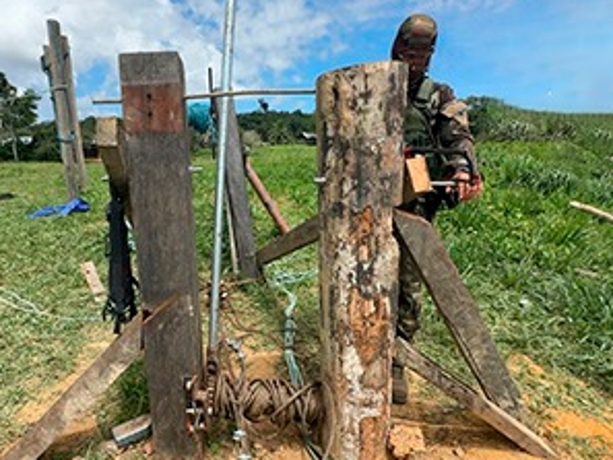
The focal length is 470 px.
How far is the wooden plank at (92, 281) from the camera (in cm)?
433.0
